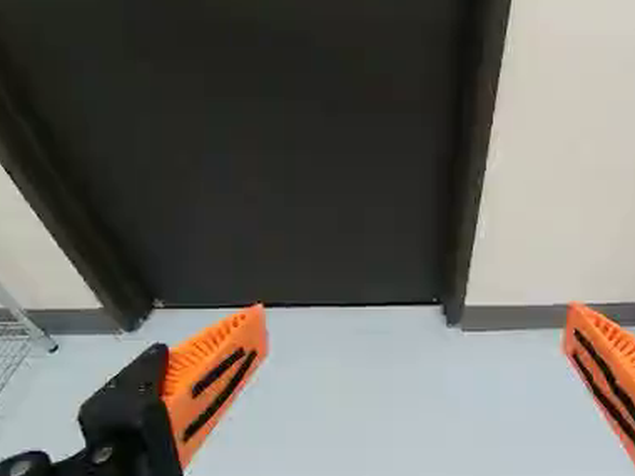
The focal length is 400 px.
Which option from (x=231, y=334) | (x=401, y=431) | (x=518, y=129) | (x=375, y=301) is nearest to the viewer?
(x=231, y=334)

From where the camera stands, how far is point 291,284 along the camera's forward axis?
117.1 centimetres

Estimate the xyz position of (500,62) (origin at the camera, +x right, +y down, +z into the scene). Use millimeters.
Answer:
(305, -297, 613)

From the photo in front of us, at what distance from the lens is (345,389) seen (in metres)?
0.985

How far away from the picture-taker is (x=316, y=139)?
2.818ft

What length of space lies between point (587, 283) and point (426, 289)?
428mm

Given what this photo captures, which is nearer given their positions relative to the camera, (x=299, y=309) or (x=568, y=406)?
(x=568, y=406)

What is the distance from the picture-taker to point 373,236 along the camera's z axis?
100.8 cm

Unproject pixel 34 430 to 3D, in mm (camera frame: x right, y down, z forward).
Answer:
(-634, 440, 1078)

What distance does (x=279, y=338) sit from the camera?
1.141m

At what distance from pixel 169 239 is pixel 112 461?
3.465ft

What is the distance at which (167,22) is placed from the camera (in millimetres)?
765

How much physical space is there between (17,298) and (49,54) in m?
0.732

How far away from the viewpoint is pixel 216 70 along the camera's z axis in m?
0.804

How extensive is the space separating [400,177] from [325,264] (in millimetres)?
342

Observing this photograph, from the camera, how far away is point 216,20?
0.743 meters

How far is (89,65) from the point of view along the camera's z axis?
0.849 m

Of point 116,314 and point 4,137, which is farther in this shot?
point 116,314

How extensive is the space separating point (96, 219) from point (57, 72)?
0.351 m

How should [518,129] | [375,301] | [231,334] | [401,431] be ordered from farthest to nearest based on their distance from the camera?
[375,301], [401,431], [518,129], [231,334]

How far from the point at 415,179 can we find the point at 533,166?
260 mm

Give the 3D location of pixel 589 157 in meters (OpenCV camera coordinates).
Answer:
(0.537, -0.160, 0.694)
